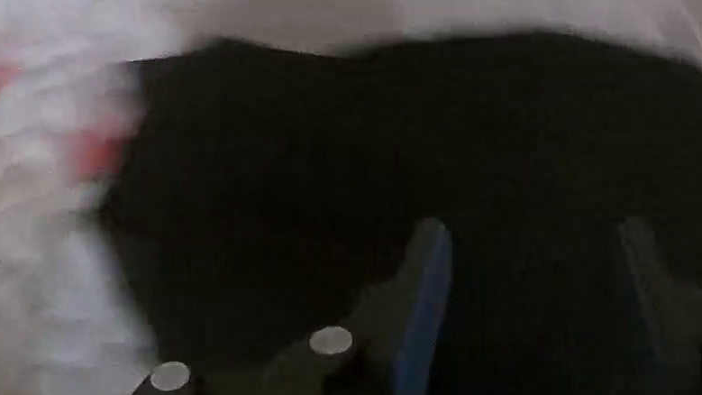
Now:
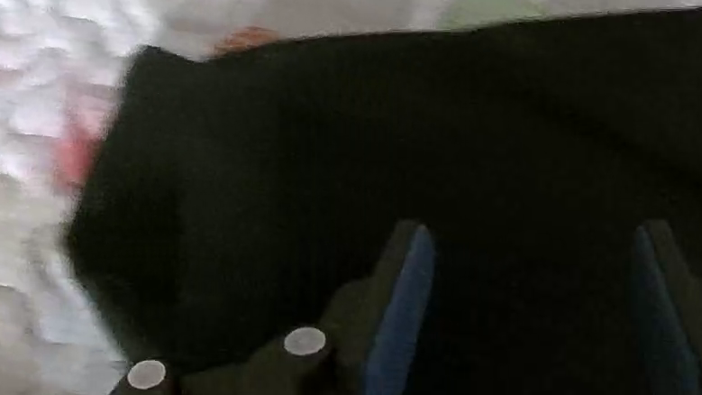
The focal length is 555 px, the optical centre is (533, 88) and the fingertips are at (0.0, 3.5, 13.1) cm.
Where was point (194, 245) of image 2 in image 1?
[207, 238]
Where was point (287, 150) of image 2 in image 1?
[292, 156]
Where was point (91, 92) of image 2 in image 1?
[110, 95]
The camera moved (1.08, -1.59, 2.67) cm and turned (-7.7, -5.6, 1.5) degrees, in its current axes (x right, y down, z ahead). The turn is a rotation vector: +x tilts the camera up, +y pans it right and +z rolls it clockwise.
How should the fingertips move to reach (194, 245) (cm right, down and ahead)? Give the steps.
Same point in image 1: (207, 238)
Lens distortion: too large to triangulate
Depth by eye ≈ 12.7 cm
Right of the camera ≈ -9.3 cm
Down from the camera ≈ 4.3 cm
From the fingertips = (right, down, depth) - fingertips = (-9.3, 4.3, 12.7) - (0.0, 3.5, 13.1) = (-9.3, 0.8, -0.4) cm
If I closed now, would that point be between the fingertips? no
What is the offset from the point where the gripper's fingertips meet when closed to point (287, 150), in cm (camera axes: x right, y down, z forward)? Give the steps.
Same point in image 1: (292, 156)
Lens distortion: large, but it has little effect on this depth
Without the rotation = (292, 156) rotated by (7.7, 5.6, -1.5) degrees = (356, 85)
Disparity in x = 356 - 287 = 69 px
Pixels from centre = 356 - 533 = -177 px
Depth = (focal length * move right - pixels from centre * move ahead) / disparity = (555 * 1.08 - (-177) * 2.67) / 69 = (599.4 - (-472.59)) / 69 = 1071.99 / 69 = 15.5 cm
Right of the camera ≈ -7.5 cm
Down from the camera ≈ 1.8 cm
From the fingertips = (right, down, depth) - fingertips = (-7.5, 1.8, 15.5) - (0.0, 3.5, 13.1) = (-7.5, -1.7, 2.4) cm
If I closed now, would that point be between the fingertips? no
